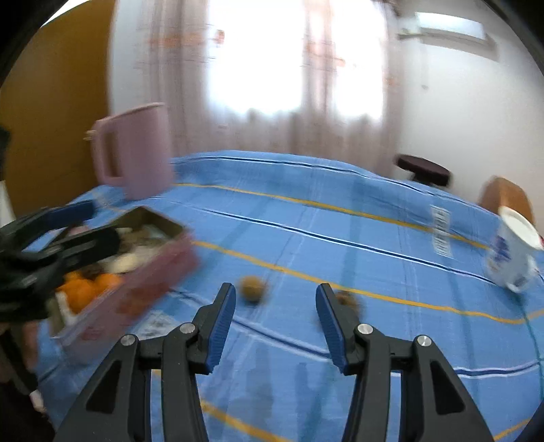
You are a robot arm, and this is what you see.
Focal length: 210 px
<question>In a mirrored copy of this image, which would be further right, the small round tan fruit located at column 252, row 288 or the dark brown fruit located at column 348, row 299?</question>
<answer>The small round tan fruit</answer>
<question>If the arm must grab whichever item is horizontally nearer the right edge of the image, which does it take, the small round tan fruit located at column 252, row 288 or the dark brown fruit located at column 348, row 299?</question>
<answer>The dark brown fruit</answer>
